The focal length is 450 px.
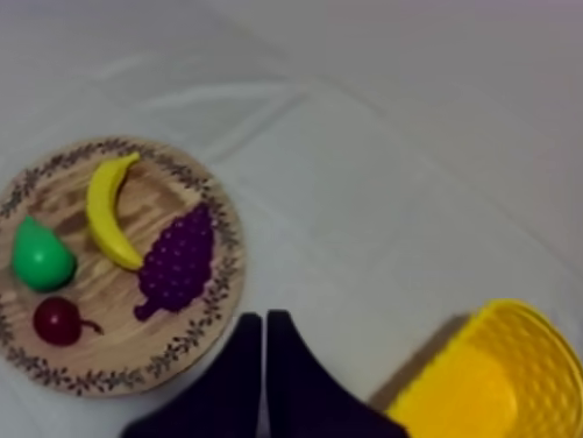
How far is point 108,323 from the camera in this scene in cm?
41.6

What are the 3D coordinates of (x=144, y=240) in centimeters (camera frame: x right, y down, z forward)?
(-15.6, 2.3, 46.5)

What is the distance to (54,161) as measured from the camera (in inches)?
19.13

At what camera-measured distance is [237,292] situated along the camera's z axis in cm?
44.3

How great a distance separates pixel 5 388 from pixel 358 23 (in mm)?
607

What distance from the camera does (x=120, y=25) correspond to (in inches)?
24.40

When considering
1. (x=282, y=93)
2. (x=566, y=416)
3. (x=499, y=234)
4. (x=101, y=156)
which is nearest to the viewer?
(x=566, y=416)

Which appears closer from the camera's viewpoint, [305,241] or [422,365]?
[422,365]

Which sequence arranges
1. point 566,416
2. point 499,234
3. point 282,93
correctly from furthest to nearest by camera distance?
point 282,93
point 499,234
point 566,416

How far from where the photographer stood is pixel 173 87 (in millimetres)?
572

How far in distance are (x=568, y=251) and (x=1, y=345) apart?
69.5 centimetres

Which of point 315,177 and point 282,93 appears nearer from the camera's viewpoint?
point 315,177

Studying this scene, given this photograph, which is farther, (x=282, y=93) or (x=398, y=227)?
(x=282, y=93)

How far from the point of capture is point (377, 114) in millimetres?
606

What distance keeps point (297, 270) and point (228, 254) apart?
75 mm

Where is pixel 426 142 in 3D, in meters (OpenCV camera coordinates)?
(0.184, -0.104, 0.593)

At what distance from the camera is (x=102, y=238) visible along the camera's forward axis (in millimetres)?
424

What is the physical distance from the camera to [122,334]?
412mm

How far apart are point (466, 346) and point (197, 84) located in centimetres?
46.8

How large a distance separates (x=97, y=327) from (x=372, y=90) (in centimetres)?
45.9

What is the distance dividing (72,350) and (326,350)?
254mm

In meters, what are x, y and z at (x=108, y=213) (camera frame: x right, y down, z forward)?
(-0.186, -0.005, 0.437)

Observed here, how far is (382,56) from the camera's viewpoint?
57.1 cm
